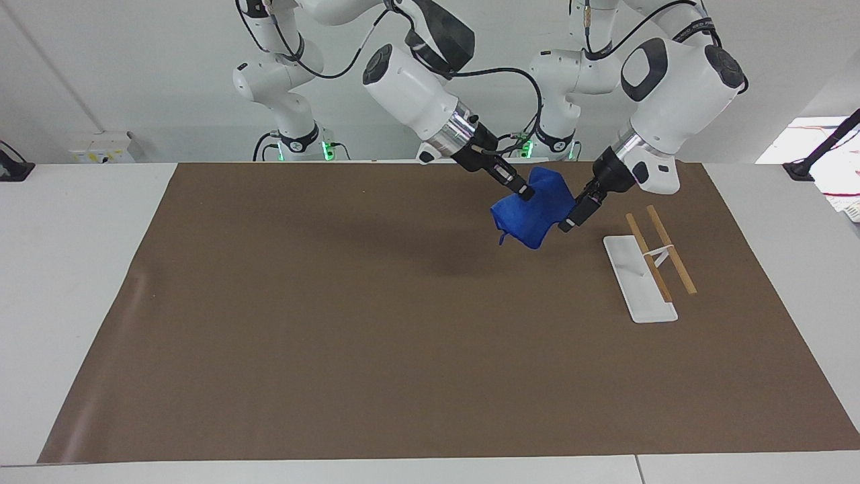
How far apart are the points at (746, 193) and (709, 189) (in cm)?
10.8
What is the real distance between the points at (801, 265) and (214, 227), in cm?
153.3
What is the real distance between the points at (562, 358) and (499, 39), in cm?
124.3
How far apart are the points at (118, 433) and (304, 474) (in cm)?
37.4
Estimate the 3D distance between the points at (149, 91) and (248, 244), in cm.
111.5
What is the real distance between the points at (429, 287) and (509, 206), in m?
0.325
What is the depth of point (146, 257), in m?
1.027
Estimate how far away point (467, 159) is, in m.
0.668
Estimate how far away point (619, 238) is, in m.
1.082
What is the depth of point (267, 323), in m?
0.935
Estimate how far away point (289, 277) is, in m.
1.008
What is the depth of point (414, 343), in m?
0.915
